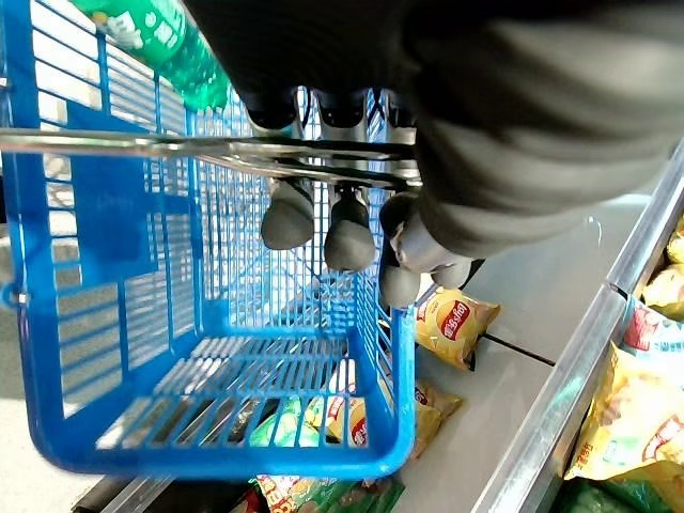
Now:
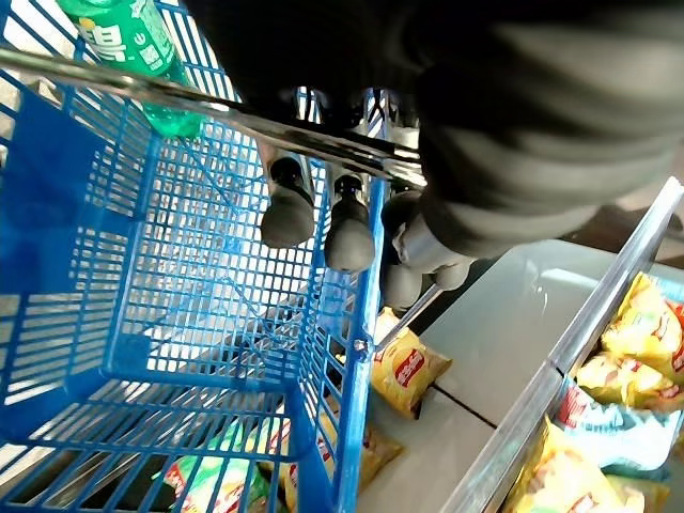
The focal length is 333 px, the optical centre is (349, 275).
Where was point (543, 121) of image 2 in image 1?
on the gripper
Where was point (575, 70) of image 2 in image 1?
on the gripper
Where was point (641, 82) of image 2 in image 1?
on the gripper
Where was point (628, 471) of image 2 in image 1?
out of view
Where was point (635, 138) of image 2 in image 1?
on the gripper
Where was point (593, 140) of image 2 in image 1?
on the gripper
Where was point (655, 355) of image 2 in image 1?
out of view
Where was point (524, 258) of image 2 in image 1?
hidden
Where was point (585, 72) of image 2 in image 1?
on the gripper
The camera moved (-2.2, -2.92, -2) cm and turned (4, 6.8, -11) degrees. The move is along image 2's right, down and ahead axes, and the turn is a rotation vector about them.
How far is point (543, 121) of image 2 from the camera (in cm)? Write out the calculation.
Same point in image 1: it moves with the camera, so can't triangulate
Depth ≈ 5.1 cm
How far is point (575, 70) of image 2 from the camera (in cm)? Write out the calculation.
Same point in image 1: it moves with the camera, so can't triangulate
Depth ≈ 4.4 cm
